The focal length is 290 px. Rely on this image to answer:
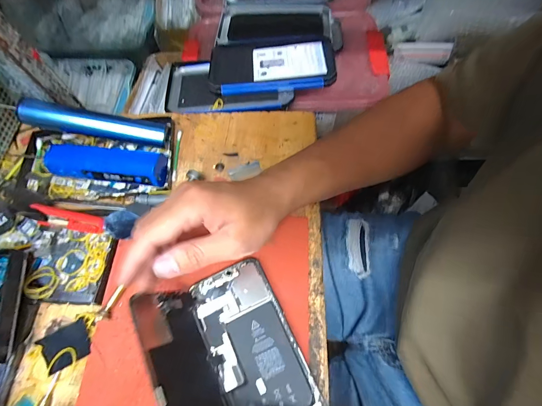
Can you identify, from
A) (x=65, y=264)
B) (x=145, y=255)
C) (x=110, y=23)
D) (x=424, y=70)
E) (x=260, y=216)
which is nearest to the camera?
(x=145, y=255)

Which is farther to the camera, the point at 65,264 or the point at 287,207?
the point at 65,264

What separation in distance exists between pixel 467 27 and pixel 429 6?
7.3 cm

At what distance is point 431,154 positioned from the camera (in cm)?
32.8

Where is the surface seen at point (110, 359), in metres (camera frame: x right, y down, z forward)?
(-0.148, 0.144, 0.270)

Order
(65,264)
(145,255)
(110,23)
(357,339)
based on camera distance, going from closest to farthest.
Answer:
1. (145,255)
2. (65,264)
3. (357,339)
4. (110,23)

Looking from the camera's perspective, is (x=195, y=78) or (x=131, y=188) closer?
(x=131, y=188)

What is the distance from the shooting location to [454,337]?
294 mm

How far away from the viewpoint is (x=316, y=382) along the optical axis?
0.26 meters

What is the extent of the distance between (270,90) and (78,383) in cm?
38.5

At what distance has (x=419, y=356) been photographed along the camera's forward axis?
325 millimetres

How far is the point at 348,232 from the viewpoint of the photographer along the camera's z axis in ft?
1.57

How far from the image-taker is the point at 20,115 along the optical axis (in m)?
0.31

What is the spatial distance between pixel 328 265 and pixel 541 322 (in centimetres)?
26.9

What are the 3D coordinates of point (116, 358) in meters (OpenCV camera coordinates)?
(-0.143, 0.143, 0.269)

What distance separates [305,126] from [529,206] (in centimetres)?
23.4

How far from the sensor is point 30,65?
294 mm

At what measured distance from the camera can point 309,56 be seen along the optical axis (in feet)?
1.35

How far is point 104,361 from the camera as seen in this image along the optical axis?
26.9cm

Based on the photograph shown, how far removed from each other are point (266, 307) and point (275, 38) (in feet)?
1.22

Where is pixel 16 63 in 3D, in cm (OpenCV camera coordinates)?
(-24.6, -13.5, 28.3)

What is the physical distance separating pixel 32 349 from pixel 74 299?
57 mm

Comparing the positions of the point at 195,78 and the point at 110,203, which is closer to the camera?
the point at 110,203
